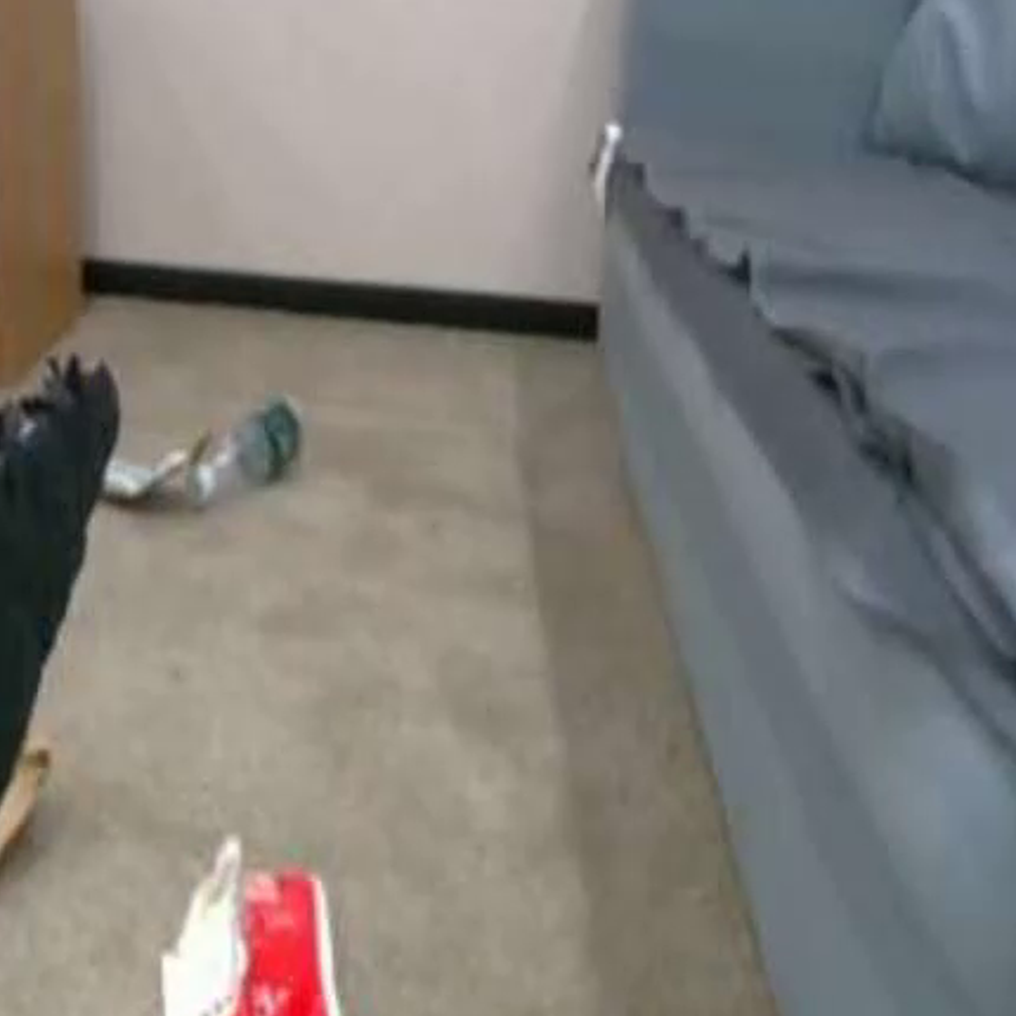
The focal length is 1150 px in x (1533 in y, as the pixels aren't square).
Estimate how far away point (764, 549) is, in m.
0.724
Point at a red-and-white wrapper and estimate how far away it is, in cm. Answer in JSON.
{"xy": [251, 1007], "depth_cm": 65.9}
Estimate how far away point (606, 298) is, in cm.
162.9
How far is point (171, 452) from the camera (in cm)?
138.3
